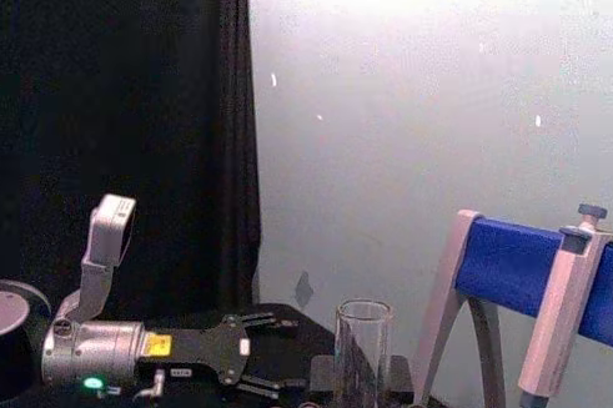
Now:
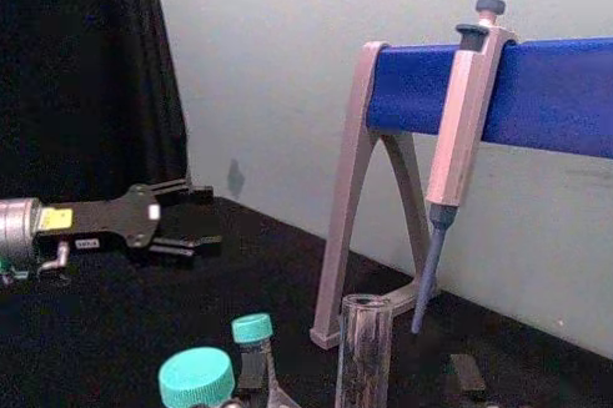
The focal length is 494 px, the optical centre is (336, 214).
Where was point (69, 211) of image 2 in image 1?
[168, 338]
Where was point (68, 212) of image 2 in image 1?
[167, 339]
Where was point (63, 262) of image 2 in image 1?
[159, 391]
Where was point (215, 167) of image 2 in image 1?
[285, 277]
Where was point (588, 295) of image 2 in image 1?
out of view
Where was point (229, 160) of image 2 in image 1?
[299, 271]
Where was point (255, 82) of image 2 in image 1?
[336, 207]
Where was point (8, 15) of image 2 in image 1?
[125, 124]
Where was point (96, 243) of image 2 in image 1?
[189, 373]
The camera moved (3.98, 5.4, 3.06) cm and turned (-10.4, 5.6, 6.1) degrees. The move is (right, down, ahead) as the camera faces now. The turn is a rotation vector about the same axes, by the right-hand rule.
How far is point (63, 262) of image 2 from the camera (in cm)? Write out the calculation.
Same point in image 1: (159, 391)
Lens distortion: small
With the camera's turn undone = (159, 391) rotated by (10.4, -5.6, -6.1) degrees = (128, 320)
Disparity in x = 128 - 63 = 65 px
Pixels from centre = 128 - 336 = -208 px
Depth = (focal length * move right - pixels from centre * move ahead) / disparity = (494 * 3.98 - (-208) * 3.06) / 65 = (1966.12 - (-636.48)) / 65 = 2602.6 / 65 = 40.0 cm
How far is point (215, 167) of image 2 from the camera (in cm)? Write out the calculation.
Same point in image 1: (285, 277)
Lens distortion: small
With the camera's turn undone = (285, 277) rotated by (10.4, -5.6, -6.1) degrees = (238, 195)
Disparity in y = 195 - 167 = 28 px
Pixels from centre = 195 - 214 = -19 px
Depth = (focal length * move down - pixels from centre * move ahead) / disparity = (494 * 5.4 - (-19) * 3.06) / 28 = (2667.6 - (-58.14)) / 28 = 2725.74 / 28 = 97.3 cm
